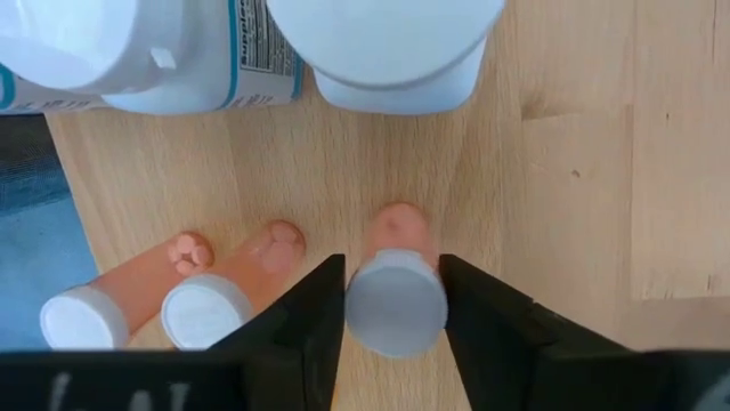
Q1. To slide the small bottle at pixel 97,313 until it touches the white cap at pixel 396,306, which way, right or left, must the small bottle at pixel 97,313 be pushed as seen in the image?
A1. right

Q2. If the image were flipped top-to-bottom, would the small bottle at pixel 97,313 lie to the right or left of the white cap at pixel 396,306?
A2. left

